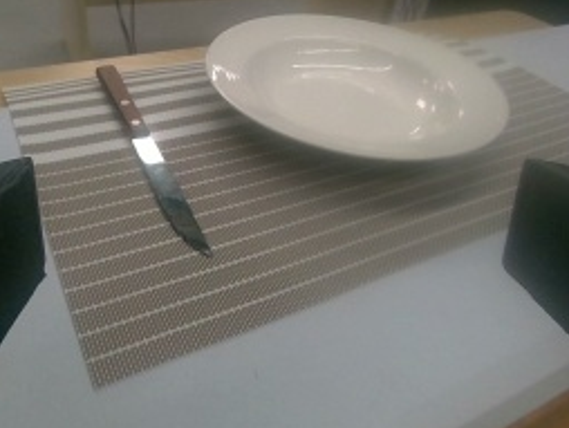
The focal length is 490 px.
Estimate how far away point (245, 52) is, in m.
0.378
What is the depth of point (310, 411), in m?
0.189
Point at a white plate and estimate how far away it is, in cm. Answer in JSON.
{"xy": [352, 84], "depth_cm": 39.6}
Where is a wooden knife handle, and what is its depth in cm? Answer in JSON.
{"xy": [110, 79], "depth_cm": 37.4}
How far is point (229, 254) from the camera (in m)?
0.252
